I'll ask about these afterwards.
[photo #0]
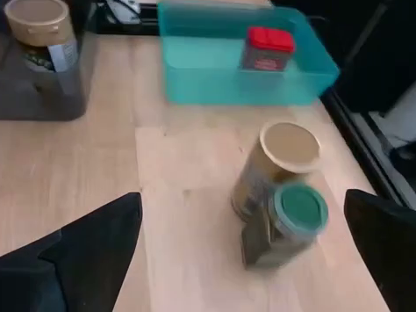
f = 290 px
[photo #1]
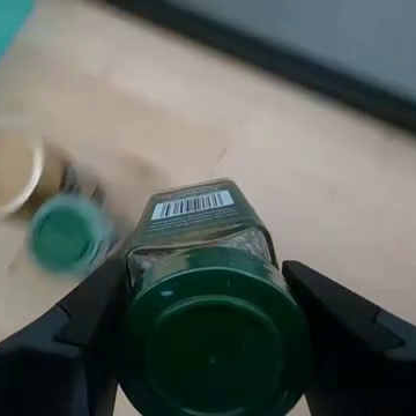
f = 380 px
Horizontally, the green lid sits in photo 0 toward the right.
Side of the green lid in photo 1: left.
